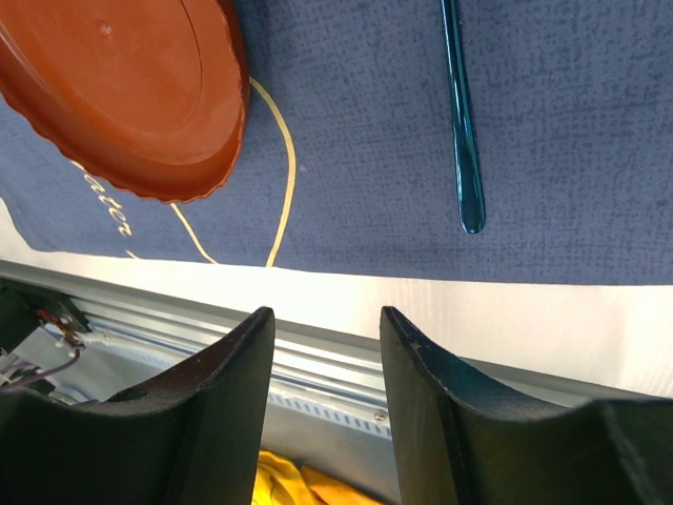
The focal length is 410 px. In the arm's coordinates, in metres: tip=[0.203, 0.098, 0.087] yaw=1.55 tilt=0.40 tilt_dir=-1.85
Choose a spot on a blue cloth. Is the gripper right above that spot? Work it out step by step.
Blue cloth: pixel (571, 76)
Spot straight below the gripper: (386, 196)
Offset right in the picture ≈ 0.058 m
Offset up in the picture ≈ 0.068 m
Picture right, in the arm's axes = (cos(yaw), sin(yaw)) = (cos(1.55), sin(1.55)) = (0.021, 1.000)
Picture up, in the arm's axes = (-sin(yaw), cos(yaw)) = (-1.000, 0.021)
Move = offset right × picture right + offset up × picture up = 0.058 × (0.021, 1.000) + 0.068 × (-1.000, 0.021) = (-0.067, 0.059) m
Goal = tip + move = (0.203, 0.098) + (-0.067, 0.059) = (0.136, 0.157) m
Distance to move = √((-0.067)² + 0.059²) = 0.089 m
Lined up (within 0.02 m)? 0.089 ≥ 0.02, so no
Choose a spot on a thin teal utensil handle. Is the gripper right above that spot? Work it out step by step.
Thin teal utensil handle: pixel (468, 176)
Spot straight below the gripper: (386, 196)
Offset right in the picture ≈ 0.034 m
Offset up in the picture ≈ 0.022 m
Picture right, in the arm's axes = (cos(yaw), sin(yaw)) = (cos(1.55), sin(1.55)) = (0.021, 1.000)
Picture up, in the arm's axes = (-sin(yaw), cos(yaw)) = (-1.000, 0.021)
Move = offset right × picture right + offset up × picture up = 0.034 × (0.021, 1.000) + 0.022 × (-1.000, 0.021) = (-0.021, 0.034) m
Goal = tip + move = (0.203, 0.098) + (-0.021, 0.034) = (0.182, 0.132) m
Distance to move = √((-0.021)² + 0.034²) = 0.040 m
Lined up (within 0.02 m)? 0.040 ≥ 0.02, so no
